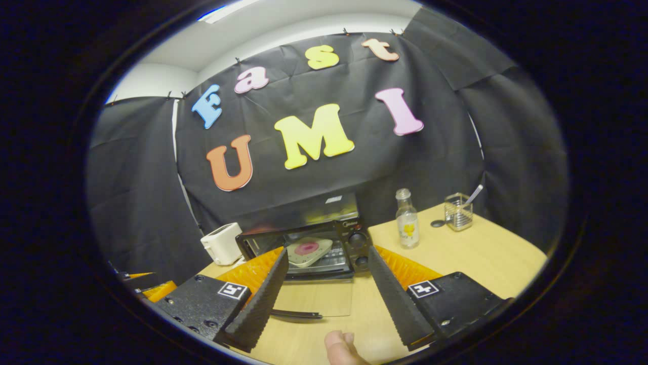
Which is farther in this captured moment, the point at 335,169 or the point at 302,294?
the point at 335,169

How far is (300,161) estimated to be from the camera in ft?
2.483

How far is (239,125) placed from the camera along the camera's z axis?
0.763 metres

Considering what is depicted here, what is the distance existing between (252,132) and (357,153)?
1.816 ft

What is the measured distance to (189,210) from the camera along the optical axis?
777 mm

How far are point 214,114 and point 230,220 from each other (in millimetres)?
740

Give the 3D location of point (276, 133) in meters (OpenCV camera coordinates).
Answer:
(-0.244, -0.306, 0.756)

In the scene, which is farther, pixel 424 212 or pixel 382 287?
pixel 424 212

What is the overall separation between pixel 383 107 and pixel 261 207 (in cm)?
84.4

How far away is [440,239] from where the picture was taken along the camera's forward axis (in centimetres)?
38.4

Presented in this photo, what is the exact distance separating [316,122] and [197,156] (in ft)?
2.486

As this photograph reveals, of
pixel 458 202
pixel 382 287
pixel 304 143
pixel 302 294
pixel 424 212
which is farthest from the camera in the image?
pixel 304 143

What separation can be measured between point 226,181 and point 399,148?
2.960 ft

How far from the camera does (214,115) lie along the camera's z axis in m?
0.750

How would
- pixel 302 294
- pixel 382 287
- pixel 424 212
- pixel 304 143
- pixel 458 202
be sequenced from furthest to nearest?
pixel 304 143 > pixel 424 212 > pixel 458 202 > pixel 302 294 > pixel 382 287

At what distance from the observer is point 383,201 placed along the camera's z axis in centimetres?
72.4

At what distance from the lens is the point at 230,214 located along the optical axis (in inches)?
30.55

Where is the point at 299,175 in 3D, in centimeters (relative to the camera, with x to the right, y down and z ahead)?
(-11.8, -6.1, 76.1)

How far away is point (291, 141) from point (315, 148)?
12.6 centimetres

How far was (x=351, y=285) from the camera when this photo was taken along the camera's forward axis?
334mm

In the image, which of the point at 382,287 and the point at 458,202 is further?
the point at 458,202

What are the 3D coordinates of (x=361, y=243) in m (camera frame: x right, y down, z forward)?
(0.082, 0.143, 0.332)

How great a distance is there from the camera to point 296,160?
0.756 m
